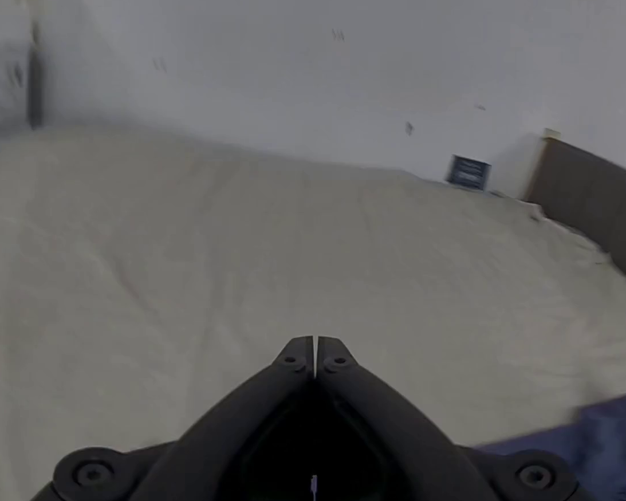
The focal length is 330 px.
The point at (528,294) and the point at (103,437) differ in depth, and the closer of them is the point at (103,437).
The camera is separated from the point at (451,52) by 96.3 cm.
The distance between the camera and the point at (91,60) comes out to 94.3 cm.
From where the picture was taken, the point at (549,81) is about 99.0 cm away.
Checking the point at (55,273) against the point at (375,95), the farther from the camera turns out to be the point at (375,95).
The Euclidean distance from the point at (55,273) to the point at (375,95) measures 108.5 cm.
